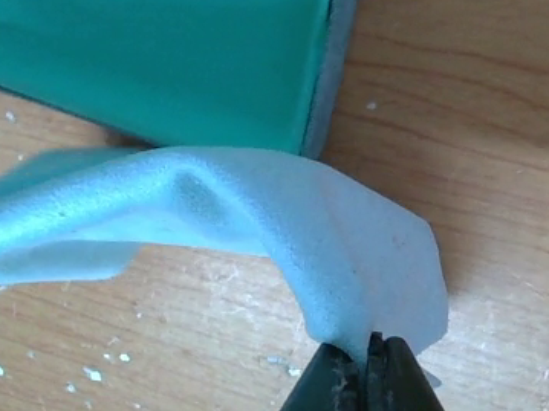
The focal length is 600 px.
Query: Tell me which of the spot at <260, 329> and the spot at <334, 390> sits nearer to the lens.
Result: the spot at <334, 390>
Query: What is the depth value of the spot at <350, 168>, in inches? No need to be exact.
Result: about 6 inches
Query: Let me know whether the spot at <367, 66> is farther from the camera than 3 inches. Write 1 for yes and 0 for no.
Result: 1
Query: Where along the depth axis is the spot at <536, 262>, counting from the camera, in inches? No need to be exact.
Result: about 5 inches
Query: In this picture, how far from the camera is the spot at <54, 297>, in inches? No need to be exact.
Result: about 8 inches
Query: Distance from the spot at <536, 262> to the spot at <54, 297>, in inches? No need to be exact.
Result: about 6 inches
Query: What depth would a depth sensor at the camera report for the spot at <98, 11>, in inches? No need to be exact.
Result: about 6 inches
